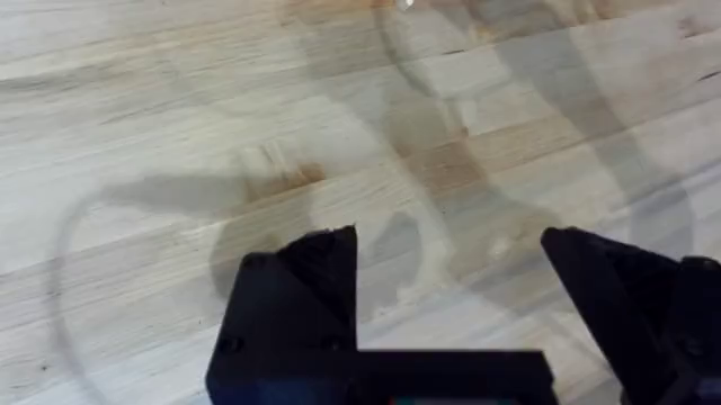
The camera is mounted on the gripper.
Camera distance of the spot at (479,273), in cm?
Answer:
That's 43.1cm.
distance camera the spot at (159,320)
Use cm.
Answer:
Maybe 33.1cm.
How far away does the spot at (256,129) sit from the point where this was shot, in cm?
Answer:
Roughly 36.2cm.
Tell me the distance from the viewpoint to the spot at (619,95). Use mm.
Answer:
The spot at (619,95) sits about 505mm away.
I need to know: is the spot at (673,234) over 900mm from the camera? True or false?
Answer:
False
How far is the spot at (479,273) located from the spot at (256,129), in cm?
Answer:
Looks like 26.7cm.
